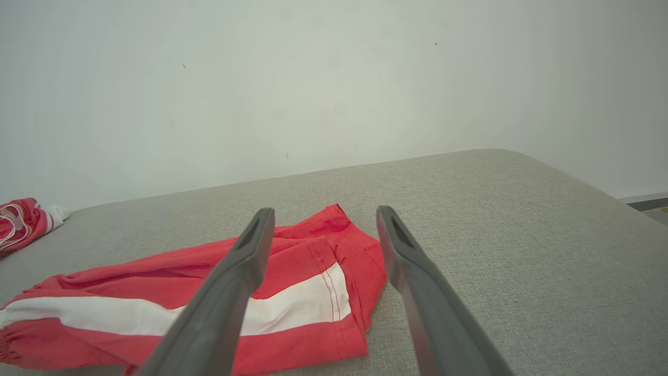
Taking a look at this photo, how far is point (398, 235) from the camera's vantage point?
0.095 m

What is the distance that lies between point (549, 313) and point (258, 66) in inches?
26.00

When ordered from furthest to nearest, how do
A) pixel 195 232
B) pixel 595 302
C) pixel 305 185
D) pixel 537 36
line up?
pixel 537 36 → pixel 305 185 → pixel 195 232 → pixel 595 302

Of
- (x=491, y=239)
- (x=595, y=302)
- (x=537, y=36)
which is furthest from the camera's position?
(x=537, y=36)

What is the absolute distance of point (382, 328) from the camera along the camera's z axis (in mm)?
210

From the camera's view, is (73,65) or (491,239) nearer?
(491,239)

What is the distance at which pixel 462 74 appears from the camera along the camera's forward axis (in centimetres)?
57.8

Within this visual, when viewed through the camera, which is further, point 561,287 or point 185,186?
point 185,186

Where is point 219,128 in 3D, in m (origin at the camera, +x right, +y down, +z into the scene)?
(-0.290, -0.203, 0.651)

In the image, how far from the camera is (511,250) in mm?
251

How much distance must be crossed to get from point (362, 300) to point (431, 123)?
548 millimetres

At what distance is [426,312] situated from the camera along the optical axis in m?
0.067

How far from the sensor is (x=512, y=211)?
11.89 inches

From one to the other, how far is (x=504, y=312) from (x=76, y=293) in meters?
0.359

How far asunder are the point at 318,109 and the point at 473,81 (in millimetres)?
365

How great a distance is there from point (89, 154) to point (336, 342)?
889 mm

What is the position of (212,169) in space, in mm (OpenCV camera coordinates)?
(-335, -104, 704)

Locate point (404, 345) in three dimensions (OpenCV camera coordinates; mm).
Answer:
(55, 107, 197)

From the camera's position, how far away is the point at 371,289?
0.221m

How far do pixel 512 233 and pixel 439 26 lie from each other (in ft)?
1.625

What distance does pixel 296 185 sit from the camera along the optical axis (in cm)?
45.2

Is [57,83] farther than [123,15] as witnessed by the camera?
Yes

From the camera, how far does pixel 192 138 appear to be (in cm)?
66.6
